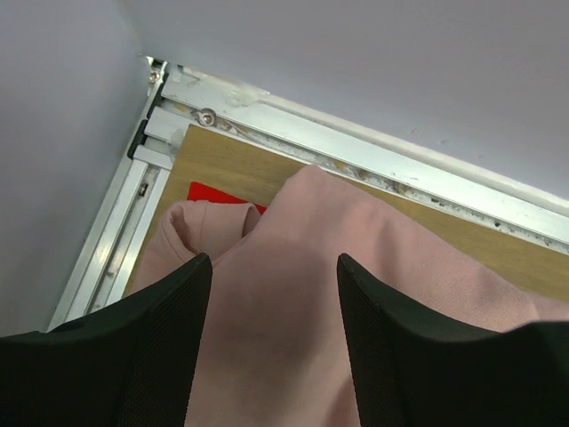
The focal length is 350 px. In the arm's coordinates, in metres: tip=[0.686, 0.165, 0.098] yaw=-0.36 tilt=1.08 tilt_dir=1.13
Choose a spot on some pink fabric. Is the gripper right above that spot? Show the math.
Pink fabric: at (273, 368)
Going straight down, the gripper lands at: (268, 264)
Offset right in the image ≈ 0.002 m
Offset up in the image ≈ -0.046 m
Image right, in the arm's axes = (cos(yaw), sin(yaw)) = (cos(-0.36), sin(-0.36)) = (0.936, -0.352)
Image up, in the arm's axes = (-sin(yaw), cos(yaw)) = (0.352, 0.936)
Move = offset right * image right + offset up * image up = 0.002 * (0.936, -0.352) + (-0.046) * (0.352, 0.936) = (-0.014, -0.044) m
New position = tip + move = (0.686, 0.165) + (-0.014, -0.044) = (0.672, 0.121) m
Distance to move = sqrt((-0.014)^2 + (-0.044)^2) = 0.046 m
Lined up (within 0.02 m)? 0.046 >= 0.02, so no
